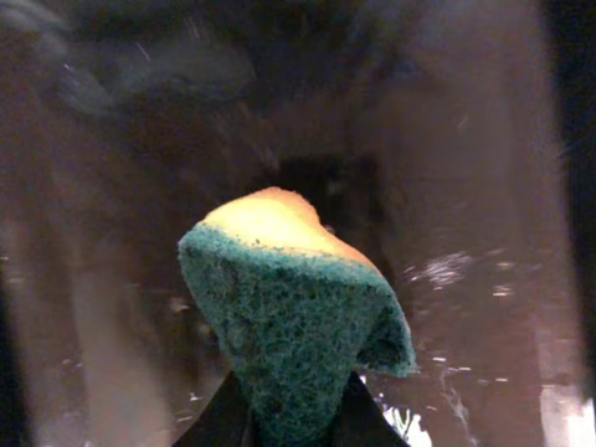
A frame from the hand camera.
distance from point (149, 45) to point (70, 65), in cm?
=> 2.5 centimetres
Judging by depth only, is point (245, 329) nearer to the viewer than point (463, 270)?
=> yes
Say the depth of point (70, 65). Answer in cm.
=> 11.7 centimetres
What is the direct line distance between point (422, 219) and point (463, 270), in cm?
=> 1.9 centimetres
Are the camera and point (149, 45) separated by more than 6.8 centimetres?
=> yes
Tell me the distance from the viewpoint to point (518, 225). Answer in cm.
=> 11.8 centimetres
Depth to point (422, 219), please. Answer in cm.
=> 11.9 centimetres
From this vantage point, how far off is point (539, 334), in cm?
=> 12.0 centimetres
